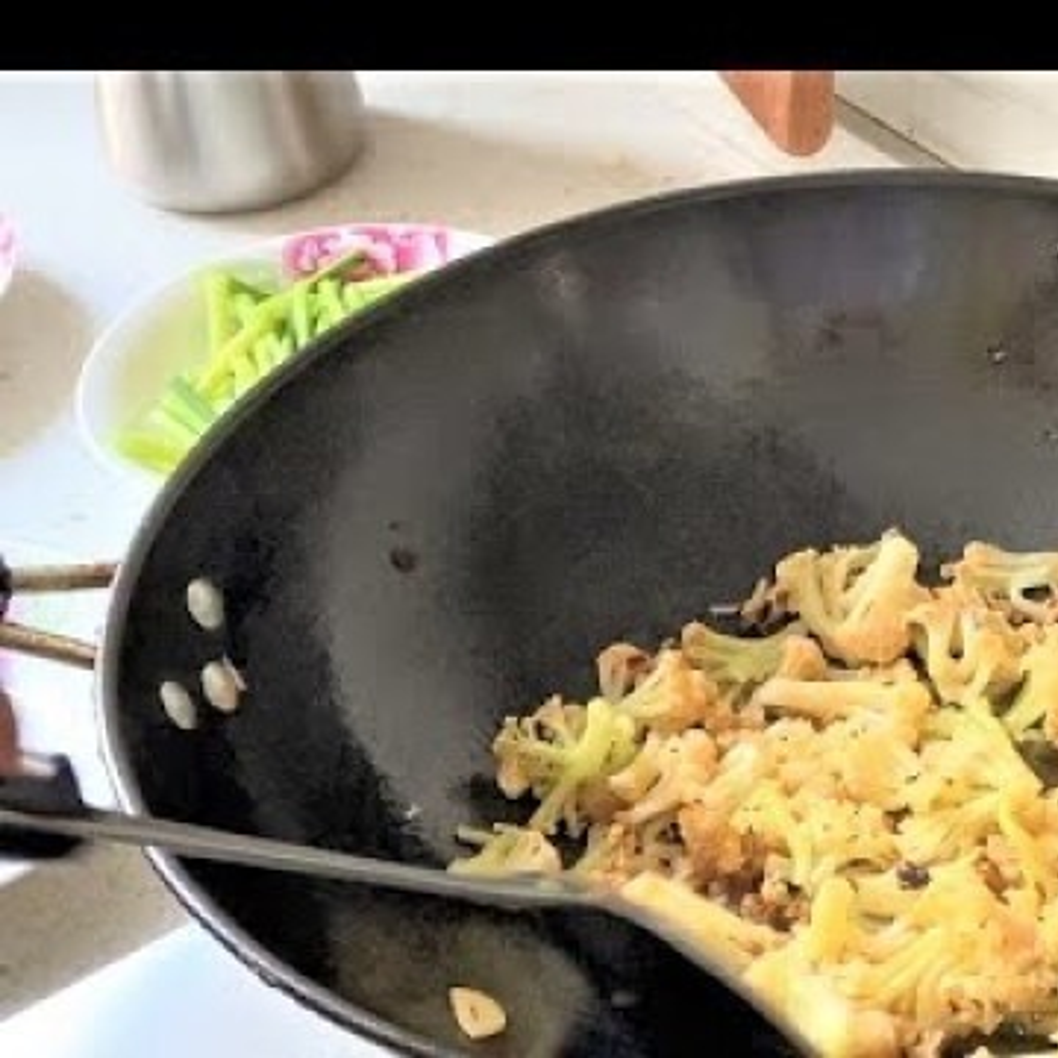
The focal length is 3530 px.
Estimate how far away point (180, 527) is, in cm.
81.9
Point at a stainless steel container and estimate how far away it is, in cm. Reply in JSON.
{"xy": [230, 133], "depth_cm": 115.2}
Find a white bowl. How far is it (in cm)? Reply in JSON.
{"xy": [183, 339], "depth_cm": 110.0}
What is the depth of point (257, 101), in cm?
114.7
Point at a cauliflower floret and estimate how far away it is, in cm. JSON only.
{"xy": [1041, 577], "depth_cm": 91.4}
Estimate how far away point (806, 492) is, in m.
0.923
